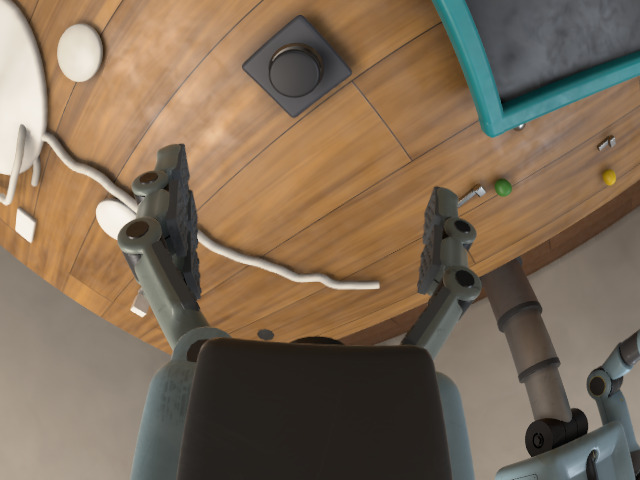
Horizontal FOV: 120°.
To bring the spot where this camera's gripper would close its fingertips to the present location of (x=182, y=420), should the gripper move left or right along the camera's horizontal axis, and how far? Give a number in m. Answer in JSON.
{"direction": "left", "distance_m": 0.020}

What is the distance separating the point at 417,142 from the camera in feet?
1.233

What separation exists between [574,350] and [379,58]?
1930mm

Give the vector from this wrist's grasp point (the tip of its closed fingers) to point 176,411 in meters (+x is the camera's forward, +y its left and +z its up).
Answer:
(-0.099, 0.022, -0.055)

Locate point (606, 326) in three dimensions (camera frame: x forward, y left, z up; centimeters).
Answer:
(117.9, -169.5, -51.2)

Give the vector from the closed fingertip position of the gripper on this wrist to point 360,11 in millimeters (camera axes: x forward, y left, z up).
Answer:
(119, -48, 223)

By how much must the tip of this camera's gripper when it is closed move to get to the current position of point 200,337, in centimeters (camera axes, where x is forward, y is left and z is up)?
(-8.4, 2.2, -4.5)

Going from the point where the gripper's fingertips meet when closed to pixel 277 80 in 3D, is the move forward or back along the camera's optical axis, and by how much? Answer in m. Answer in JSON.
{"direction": "forward", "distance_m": 0.129}

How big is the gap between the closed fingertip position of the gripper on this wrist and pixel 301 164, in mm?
271

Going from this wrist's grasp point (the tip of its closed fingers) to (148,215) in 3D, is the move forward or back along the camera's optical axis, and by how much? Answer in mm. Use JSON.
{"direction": "back", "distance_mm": 55}

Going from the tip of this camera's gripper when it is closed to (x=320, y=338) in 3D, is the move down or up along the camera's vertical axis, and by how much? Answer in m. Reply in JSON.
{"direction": "down", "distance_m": 0.038}

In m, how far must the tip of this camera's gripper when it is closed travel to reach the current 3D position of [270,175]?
0.286

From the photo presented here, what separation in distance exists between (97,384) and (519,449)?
7.465 ft

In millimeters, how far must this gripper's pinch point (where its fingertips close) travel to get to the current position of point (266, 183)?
294

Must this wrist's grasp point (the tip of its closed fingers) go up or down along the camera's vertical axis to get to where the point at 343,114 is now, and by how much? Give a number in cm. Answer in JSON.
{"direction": "up", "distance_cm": 13.0}

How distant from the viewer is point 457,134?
0.364m

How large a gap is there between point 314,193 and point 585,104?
0.452m

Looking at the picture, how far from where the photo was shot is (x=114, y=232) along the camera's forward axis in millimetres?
464

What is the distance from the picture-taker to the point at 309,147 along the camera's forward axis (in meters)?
0.385

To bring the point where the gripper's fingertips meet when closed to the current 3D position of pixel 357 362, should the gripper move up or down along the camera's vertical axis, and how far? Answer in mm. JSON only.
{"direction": "down", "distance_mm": 39}
